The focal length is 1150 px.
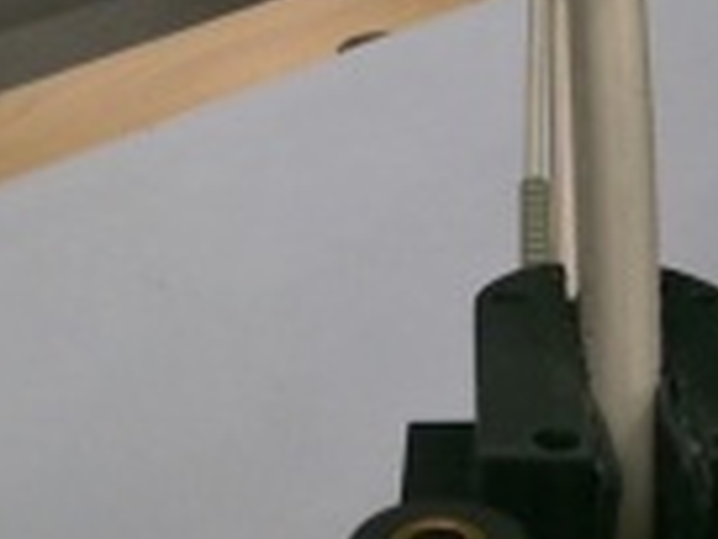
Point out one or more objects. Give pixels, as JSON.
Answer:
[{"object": "pale bar", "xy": [615, 113]}]

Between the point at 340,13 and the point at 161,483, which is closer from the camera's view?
the point at 161,483

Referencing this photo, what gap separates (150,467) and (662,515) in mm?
323

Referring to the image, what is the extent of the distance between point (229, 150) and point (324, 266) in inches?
3.50

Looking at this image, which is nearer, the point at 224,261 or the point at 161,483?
the point at 161,483

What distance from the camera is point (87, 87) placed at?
1.945 ft

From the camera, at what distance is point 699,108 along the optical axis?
0.545m

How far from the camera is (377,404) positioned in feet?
1.333

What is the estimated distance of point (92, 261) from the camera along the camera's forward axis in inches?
18.25

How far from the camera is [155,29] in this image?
178.5 cm

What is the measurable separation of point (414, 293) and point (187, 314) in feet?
0.284

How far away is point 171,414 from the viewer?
40.4 centimetres

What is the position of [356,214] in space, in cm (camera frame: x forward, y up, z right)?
(48.6, 2.3, 0.0)

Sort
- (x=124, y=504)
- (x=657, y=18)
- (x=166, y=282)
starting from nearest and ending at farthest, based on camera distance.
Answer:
1. (x=124, y=504)
2. (x=166, y=282)
3. (x=657, y=18)

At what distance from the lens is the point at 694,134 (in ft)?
1.738

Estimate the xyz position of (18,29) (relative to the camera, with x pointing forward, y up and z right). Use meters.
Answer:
(1.777, 0.358, -0.502)

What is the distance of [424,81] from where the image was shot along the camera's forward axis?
1.843 feet
